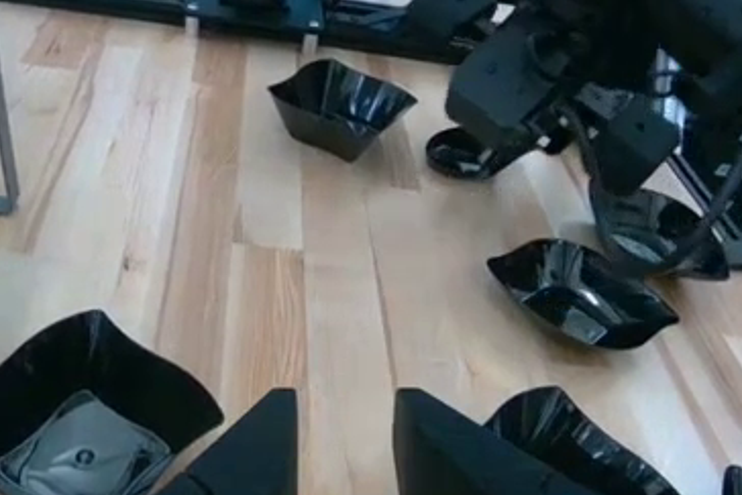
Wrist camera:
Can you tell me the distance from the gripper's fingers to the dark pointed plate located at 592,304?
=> 30.8 cm.
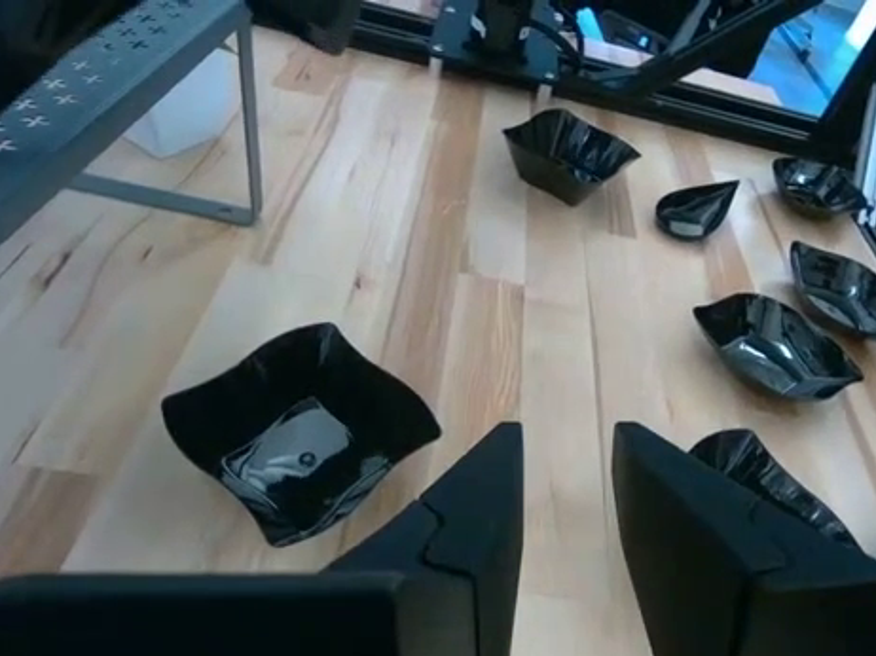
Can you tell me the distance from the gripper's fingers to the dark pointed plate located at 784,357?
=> 30.6 cm.
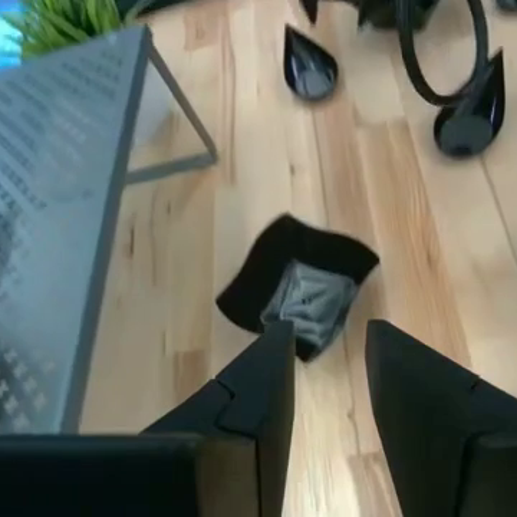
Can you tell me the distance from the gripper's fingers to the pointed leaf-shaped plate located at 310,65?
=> 38.2 cm.
